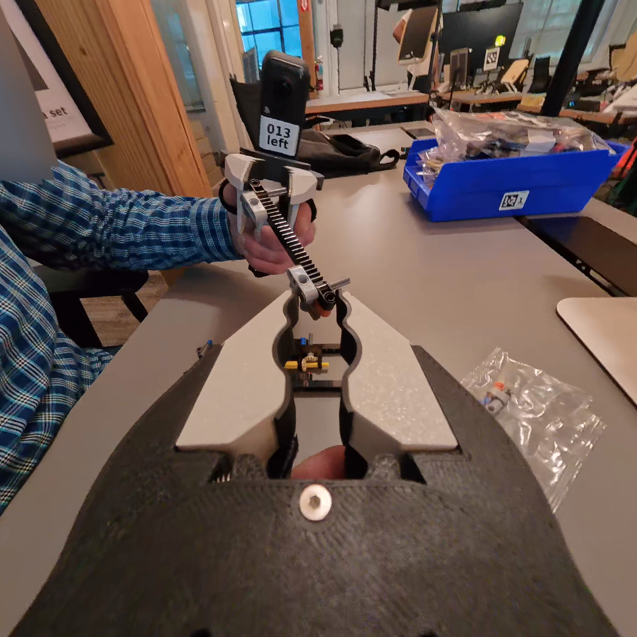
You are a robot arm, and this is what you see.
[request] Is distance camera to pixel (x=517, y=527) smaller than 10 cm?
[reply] Yes.
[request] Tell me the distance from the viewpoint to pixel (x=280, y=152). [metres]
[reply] 0.29 m.
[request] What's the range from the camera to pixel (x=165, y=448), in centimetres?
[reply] 6 cm.
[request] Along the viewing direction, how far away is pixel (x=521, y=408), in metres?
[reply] 0.22 m.
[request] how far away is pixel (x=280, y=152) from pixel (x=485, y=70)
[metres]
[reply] 6.81 m.
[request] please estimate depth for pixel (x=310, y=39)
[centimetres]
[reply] 379 cm.
